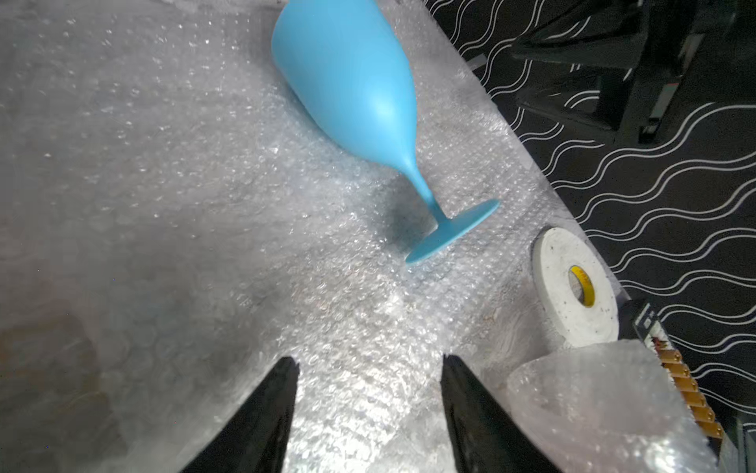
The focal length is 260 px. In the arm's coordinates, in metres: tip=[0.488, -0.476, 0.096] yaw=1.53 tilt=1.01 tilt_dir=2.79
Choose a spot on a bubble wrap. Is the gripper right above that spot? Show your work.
Bubble wrap: pixel (347, 328)
Spot straight below the gripper: (319, 374)
Error right in the image ≈ 0.015 m
Error up in the image ≈ 0.025 m
Image right, in the arm's axes = (cos(yaw), sin(yaw)) = (cos(1.53), sin(1.53)) = (0.041, 0.999)
Image up, in the arm's axes = (-sin(yaw), cos(yaw)) = (-0.999, 0.041)
Move = error right * image right + error up * image up = 0.015 * (0.041, 0.999) + 0.025 * (-0.999, 0.041) = (-0.024, 0.016) m
Target = tip + move = (0.488, -0.476) + (-0.024, 0.016) = (0.464, -0.460) m
Length of the move = sqrt((-0.024)^2 + 0.016^2) = 0.029 m
Lined up (within 0.02 m)? 0.029 >= 0.02, so no
